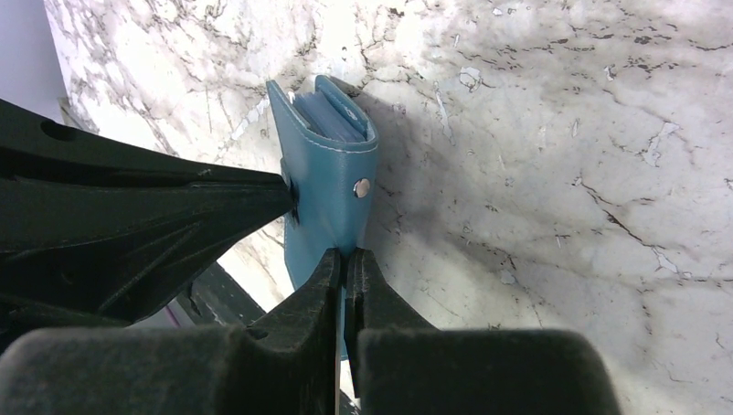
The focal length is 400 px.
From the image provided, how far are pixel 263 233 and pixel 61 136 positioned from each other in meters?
0.160

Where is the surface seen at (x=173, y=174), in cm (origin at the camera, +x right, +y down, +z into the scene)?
(-6.6, -1.1, 13.5)

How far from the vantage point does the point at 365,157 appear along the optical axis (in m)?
0.124

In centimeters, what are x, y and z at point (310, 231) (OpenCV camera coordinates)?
(-2.3, 1.0, 16.3)

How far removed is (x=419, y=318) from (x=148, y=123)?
35.9 cm

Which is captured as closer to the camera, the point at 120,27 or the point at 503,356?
the point at 503,356

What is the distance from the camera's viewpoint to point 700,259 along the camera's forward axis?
10.5cm

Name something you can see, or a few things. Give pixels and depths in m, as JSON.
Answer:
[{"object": "metal stud", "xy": [362, 188], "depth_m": 0.128}]

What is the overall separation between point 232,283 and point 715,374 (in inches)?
12.21

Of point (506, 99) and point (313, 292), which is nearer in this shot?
point (313, 292)

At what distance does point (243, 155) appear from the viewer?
0.256 metres

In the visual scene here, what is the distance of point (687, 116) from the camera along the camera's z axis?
0.097 m

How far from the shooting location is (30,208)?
98mm

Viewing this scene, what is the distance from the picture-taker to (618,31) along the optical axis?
102mm

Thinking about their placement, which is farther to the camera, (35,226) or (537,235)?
(537,235)

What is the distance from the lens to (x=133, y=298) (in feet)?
0.485

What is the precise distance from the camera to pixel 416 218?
6.72 inches

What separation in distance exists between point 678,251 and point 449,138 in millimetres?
78
